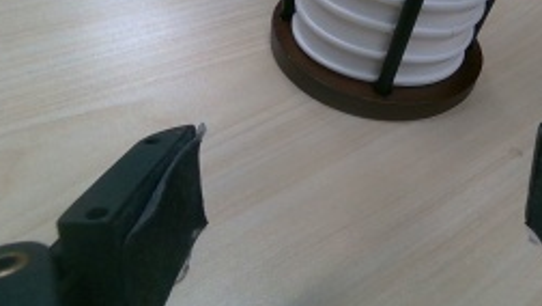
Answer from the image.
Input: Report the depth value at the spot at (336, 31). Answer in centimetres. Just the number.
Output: 18.8
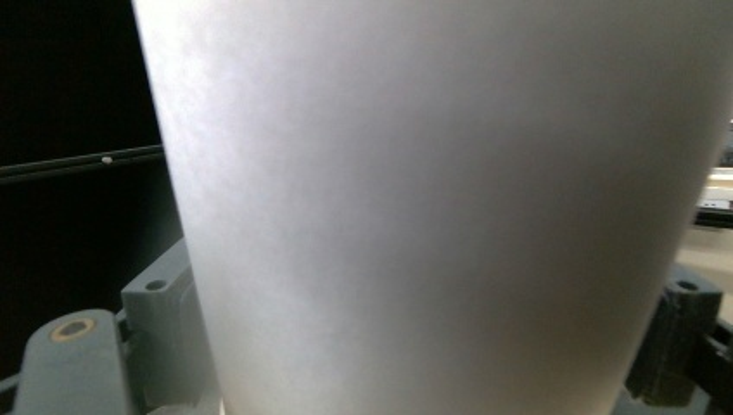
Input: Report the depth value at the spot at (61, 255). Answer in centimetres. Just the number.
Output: 100.8
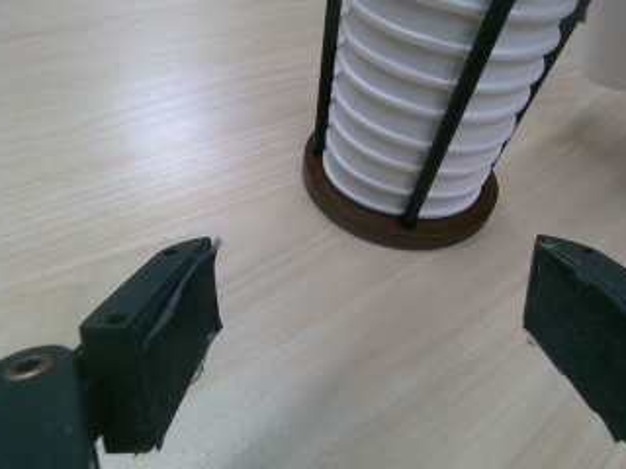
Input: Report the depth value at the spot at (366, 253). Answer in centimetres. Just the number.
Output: 19.9
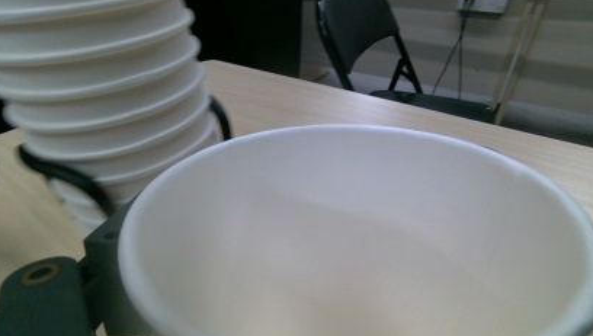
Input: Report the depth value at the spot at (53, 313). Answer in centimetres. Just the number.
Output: 5.1
